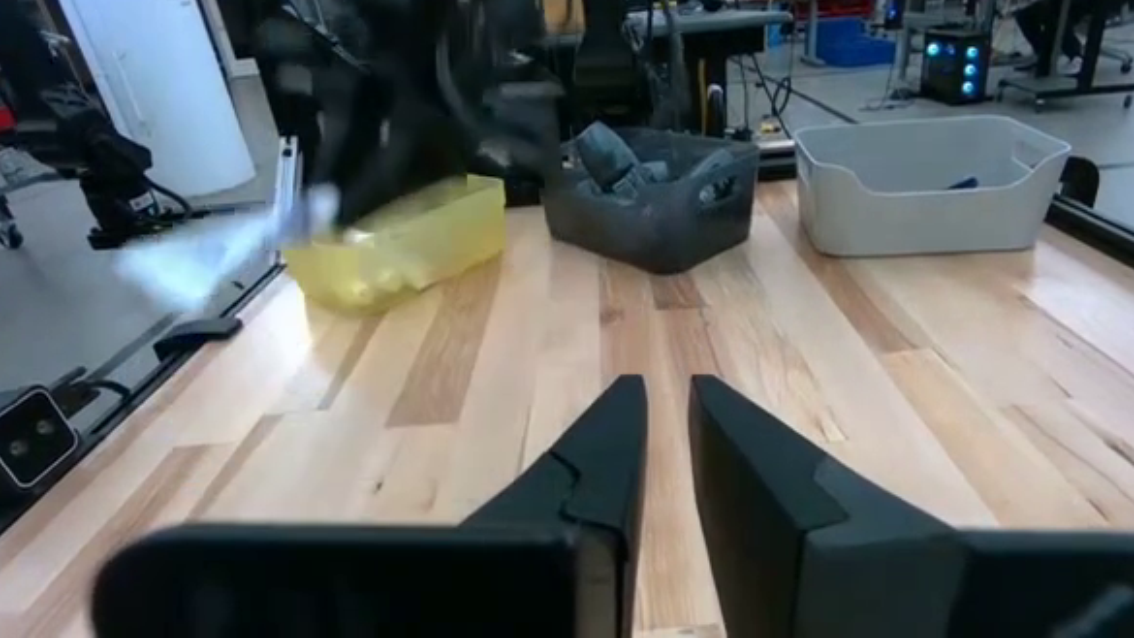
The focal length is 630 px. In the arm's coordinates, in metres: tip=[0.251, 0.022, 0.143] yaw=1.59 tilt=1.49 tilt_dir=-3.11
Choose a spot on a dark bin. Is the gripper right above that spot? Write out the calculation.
Dark bin: pixel (660, 231)
Going straight down, the gripper lands: below the picture
Gap right in the picture ≈ 0.021 m
Gap up in the picture ≈ 0.396 m
Picture right, in the arm's axes = (cos(yaw), sin(yaw)) = (cos(1.59), sin(1.59)) = (-0.019, 1.000)
Picture up, in the arm's axes = (-sin(yaw), cos(yaw)) = (-1.000, -0.019)
Move = gap right · picture right + gap up · picture up = 0.021 · (-0.019, 1.000) + 0.396 · (-1.000, -0.019) = (-0.396, 0.013) m
Target = tip + move = (0.251, 0.022) + (-0.396, 0.013) = (-0.145, 0.035) m
Length of the move = √((-0.396)² + 0.013²) = 0.396 m
Lined up (within 0.02 m)? 0.396 ≥ 0.02, so no
